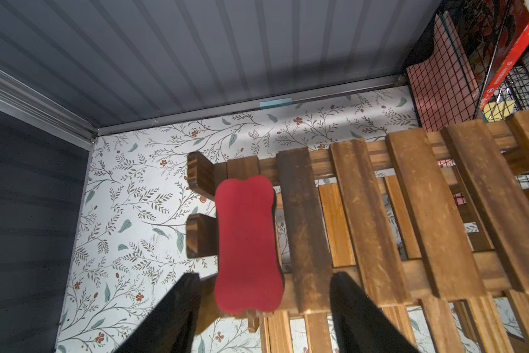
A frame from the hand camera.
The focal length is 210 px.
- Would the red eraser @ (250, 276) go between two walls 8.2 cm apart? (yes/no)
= yes
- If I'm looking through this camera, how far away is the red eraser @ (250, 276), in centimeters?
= 11.8
